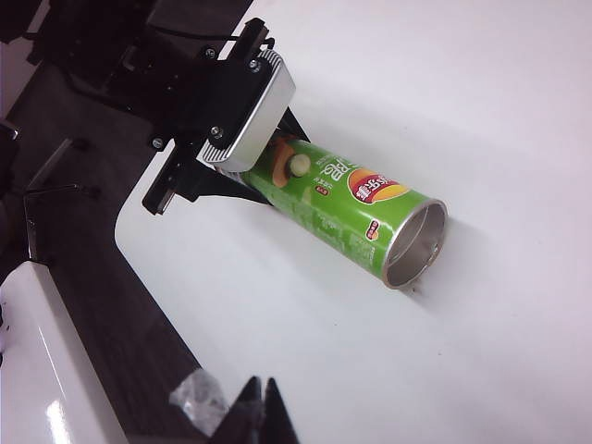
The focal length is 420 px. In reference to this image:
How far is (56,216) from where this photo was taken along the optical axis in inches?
93.08

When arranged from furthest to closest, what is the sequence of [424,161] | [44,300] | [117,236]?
[117,236]
[44,300]
[424,161]

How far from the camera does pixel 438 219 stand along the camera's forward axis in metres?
0.287

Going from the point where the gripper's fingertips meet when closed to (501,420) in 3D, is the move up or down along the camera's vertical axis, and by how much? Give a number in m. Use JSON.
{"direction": "down", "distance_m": 0.084}

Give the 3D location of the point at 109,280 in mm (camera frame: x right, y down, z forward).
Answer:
(-850, 266, 1875)

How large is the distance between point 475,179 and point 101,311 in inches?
73.06

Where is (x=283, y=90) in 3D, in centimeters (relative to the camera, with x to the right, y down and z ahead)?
(-1.1, -7.9, 25.5)

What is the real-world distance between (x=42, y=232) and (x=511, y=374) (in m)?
2.677

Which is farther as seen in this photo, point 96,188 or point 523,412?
point 96,188

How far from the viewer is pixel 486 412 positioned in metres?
0.264

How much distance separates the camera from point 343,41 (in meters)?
0.452

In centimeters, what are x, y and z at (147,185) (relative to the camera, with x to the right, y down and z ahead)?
(-20.9, -4.8, 57.2)

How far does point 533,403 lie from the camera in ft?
0.825

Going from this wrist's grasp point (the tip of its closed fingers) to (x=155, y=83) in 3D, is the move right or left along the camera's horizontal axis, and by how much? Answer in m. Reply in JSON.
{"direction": "left", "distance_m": 0.090}

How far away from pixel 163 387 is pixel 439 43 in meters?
1.458

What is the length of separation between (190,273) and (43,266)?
226 millimetres

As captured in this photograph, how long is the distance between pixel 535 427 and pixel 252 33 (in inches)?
12.62

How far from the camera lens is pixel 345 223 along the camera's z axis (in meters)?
0.261

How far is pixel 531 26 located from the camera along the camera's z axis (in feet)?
1.103

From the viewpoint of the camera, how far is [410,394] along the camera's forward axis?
0.292m

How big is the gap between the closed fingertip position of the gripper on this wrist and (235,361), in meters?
0.309

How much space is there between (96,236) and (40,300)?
1.716m

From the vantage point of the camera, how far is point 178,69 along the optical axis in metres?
0.290

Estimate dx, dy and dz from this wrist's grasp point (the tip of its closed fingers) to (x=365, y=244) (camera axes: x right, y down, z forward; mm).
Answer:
(47, -23, 155)

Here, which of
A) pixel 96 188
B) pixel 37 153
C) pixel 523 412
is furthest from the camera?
pixel 37 153

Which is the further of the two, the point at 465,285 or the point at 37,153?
the point at 37,153

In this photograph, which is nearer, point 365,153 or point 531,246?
point 531,246
